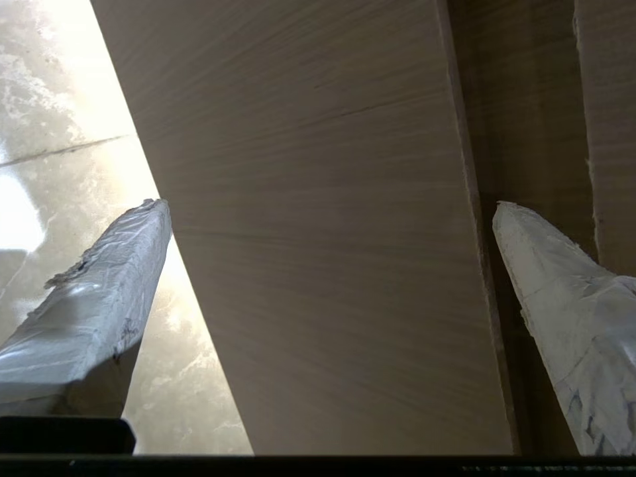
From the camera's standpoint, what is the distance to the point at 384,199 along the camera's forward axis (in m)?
0.152

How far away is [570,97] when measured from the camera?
0.347 feet

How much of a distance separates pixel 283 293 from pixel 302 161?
0.075 m

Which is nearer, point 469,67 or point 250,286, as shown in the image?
point 469,67

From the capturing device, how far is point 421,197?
141mm

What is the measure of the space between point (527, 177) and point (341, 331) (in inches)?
4.23

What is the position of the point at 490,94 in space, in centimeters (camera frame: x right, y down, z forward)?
(4.9, -4.1, 12.3)

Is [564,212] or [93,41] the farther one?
[93,41]

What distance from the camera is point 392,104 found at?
0.137 m

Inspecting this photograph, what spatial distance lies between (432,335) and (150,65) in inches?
8.33

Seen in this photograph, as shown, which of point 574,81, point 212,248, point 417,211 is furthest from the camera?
point 212,248

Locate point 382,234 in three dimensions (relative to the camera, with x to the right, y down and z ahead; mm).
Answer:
(24, -2, 158)

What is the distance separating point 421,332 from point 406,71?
92mm

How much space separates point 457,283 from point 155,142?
21.1cm

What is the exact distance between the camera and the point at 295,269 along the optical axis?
0.204 metres

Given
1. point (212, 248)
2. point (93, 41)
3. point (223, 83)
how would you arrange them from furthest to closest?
point (93, 41) > point (212, 248) > point (223, 83)

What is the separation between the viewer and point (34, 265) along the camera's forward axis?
438 millimetres

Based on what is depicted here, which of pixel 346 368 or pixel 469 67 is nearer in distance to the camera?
pixel 469 67

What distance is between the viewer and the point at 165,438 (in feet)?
1.761

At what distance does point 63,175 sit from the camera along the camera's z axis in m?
0.452

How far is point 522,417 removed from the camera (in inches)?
5.88

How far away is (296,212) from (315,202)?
0.047 feet

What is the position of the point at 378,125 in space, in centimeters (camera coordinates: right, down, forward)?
(2.0, -3.8, 14.3)
